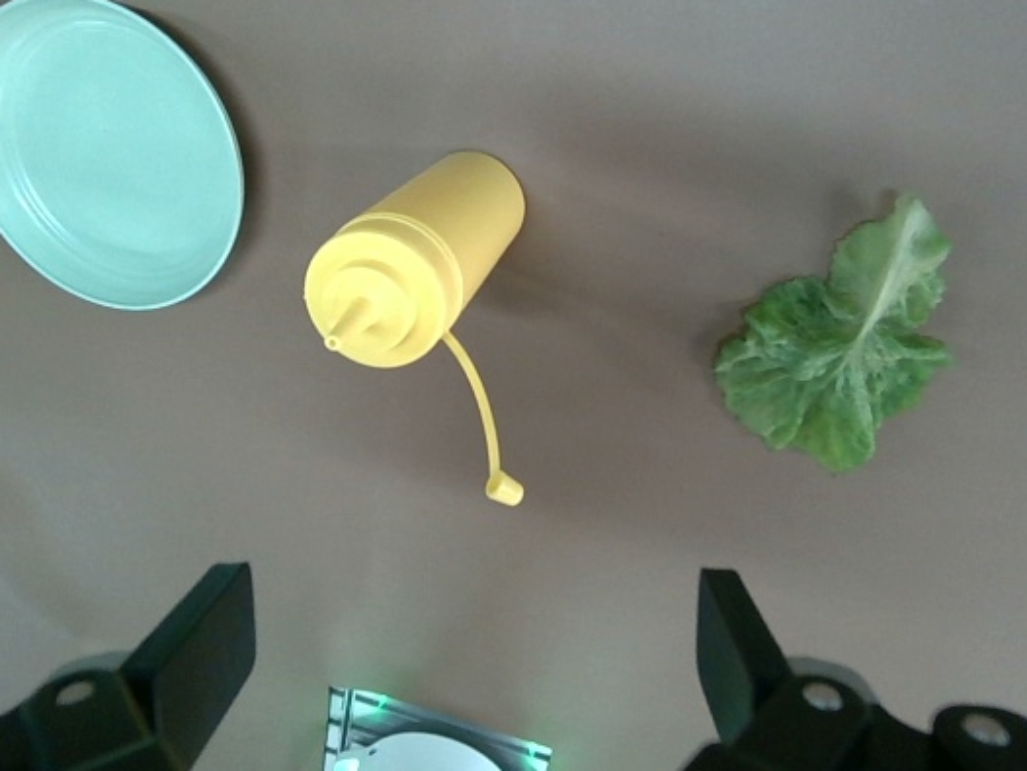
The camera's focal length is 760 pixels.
At full length, the lettuce leaf measures close to 15.9 centimeters.
The width across the lettuce leaf works out to 10.1 centimeters.
The camera's distance to the lettuce leaf comes out to 43.3 centimeters.
